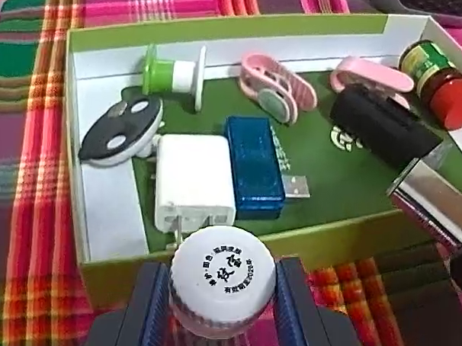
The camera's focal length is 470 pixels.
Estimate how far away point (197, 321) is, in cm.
11.0
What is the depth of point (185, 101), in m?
0.256
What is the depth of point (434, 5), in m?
0.332
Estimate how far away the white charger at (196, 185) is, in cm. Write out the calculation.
Physical size ≈ 3.2 cm
Endpoints: (154, 184), (233, 186)
Size in pixels = √((233 − 154)² + (186 − 184)²) = 79 px
Depth = focal length × physical size ÷ size in pixels = 470 × 3.2 ÷ 79 = 19.0 cm
